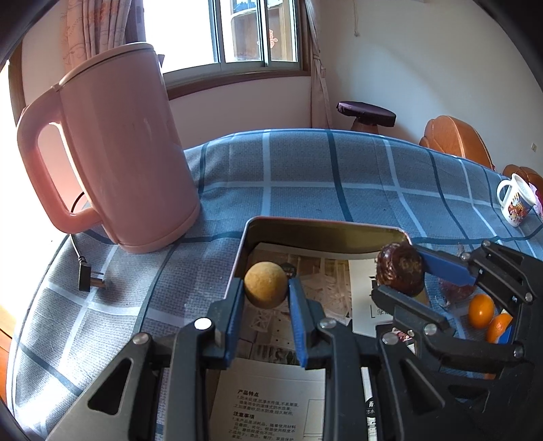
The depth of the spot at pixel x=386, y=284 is 0.11 m.
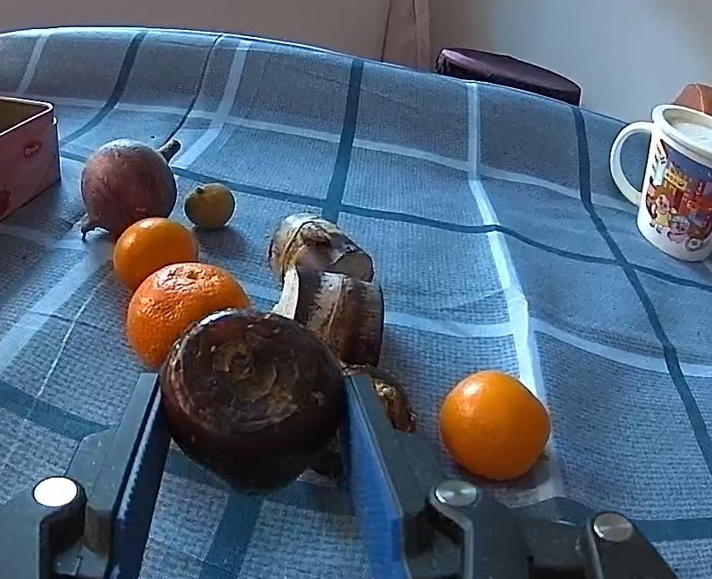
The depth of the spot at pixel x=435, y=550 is 0.08 m.
